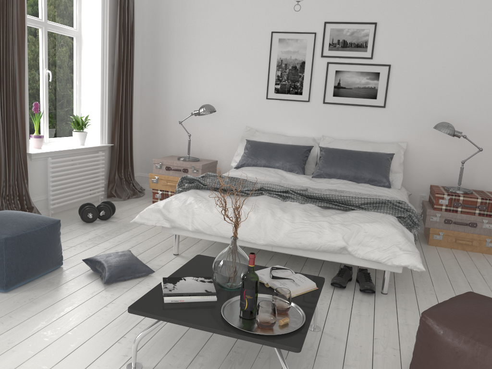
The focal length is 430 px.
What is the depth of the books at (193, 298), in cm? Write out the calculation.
Edge pixels: (163, 299), (216, 298)
Real size ≈ 26.9 cm
Size in pixels = √((216 − 163)² + (299 − 298)²) = 53 px
Distance from the camera = focal length × real size ÷ size in pixels = 430 × 26.9 ÷ 53 = 218.2 cm
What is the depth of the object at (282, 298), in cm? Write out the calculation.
Edge pixels: (281, 287), (281, 313)
Real size ≈ 12.7 cm
Size in pixels = 313 − 287 = 26 px
Distance from the camera = focal length × real size ÷ size in pixels = 430 × 12.7 ÷ 26 = 210.0 cm
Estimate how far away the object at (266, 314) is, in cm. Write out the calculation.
Edge pixels: (266, 300), (266, 329)
Real size ≈ 12.8 cm
Size in pixels = 329 − 300 = 29 px
Distance from the camera = focal length × real size ÷ size in pixels = 430 × 12.8 ÷ 29 = 189.8 cm
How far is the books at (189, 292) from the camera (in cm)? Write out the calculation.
Edge pixels: (162, 291), (215, 289)
Real size ≈ 26.6 cm
Size in pixels = √((215 − 162)² + (291 − 289)²) = 53 px
Distance from the camera = focal length × real size ÷ size in pixels = 430 × 26.6 ÷ 53 = 215.8 cm
